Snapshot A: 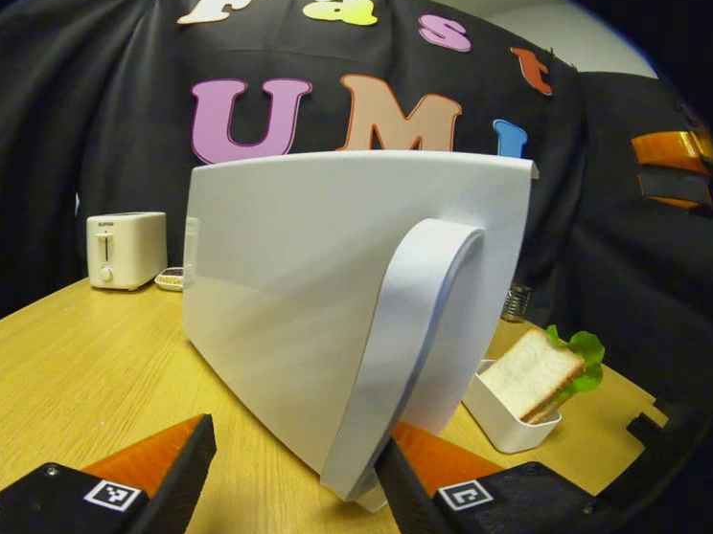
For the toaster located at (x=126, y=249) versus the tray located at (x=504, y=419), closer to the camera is the tray.
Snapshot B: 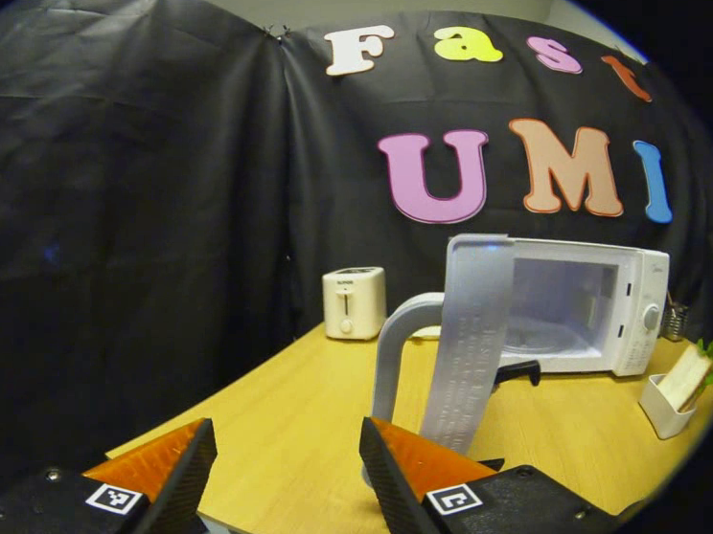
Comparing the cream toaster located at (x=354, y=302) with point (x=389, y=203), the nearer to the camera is the cream toaster located at (x=354, y=302).
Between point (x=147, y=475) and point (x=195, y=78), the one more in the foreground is point (x=147, y=475).
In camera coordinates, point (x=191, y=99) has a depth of 54 cm.
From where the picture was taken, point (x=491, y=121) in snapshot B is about 72 cm away.
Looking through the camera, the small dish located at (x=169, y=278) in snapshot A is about 56 cm away.
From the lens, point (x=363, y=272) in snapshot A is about 14 cm away.
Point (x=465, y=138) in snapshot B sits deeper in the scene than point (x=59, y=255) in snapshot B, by 45 cm.
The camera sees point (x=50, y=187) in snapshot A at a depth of 43 cm.
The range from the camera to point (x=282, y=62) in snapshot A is 63 cm.
